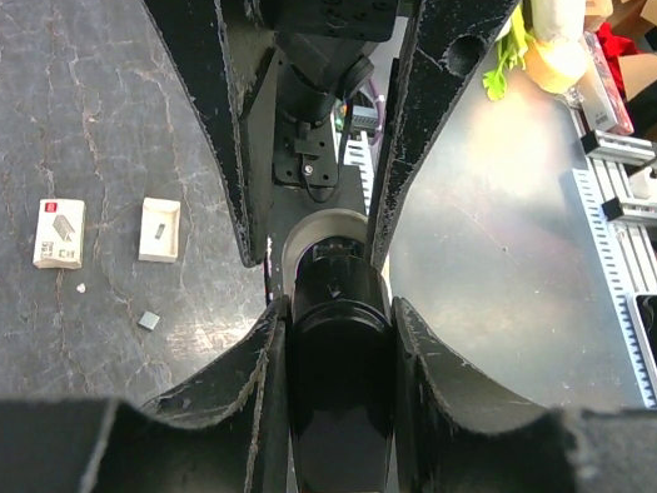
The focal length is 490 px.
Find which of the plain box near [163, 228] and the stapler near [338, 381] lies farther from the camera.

the plain box

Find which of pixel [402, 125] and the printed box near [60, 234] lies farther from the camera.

the printed box near [60, 234]

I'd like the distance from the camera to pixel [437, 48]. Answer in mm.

about 102 mm

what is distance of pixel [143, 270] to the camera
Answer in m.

about 0.420 m

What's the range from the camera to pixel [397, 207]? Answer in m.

about 0.134 m

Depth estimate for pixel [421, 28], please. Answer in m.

about 0.099 m

